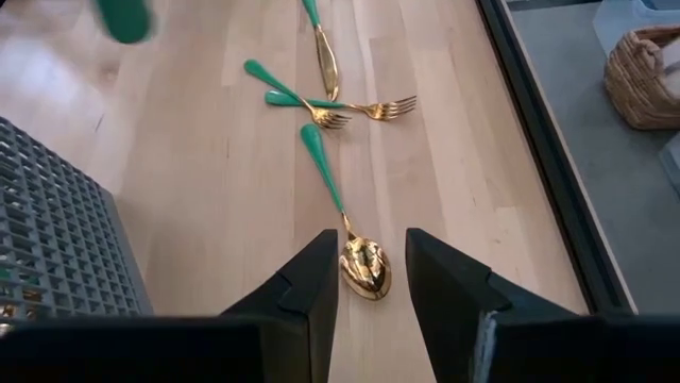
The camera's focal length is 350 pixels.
Along the approach axis only, how far from the fingertips to the teal handle at column 323, row 169? 0.243 m
do i go right to grab the teal handle at column 323, row 169? no
